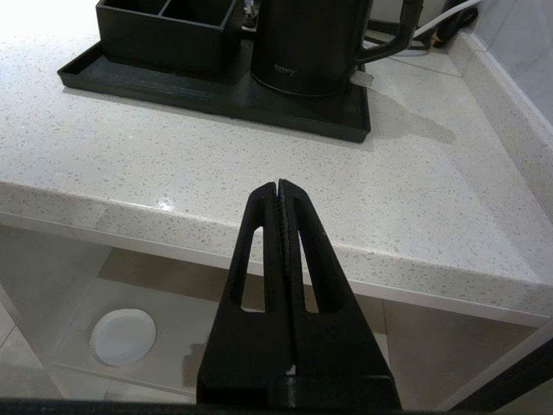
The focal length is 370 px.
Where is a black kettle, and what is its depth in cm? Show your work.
Pixel: (311, 51)
Edge pixels: (253, 48), (405, 48)
Size in the image = 405 - 253 = 152 px
Actual size ~ 17.9 cm
Depth = focal length * actual size / size in the image = 370 * 17.9 / 152 = 43.6 cm
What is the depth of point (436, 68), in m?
0.581
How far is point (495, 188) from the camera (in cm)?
37.4
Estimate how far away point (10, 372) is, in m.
1.030
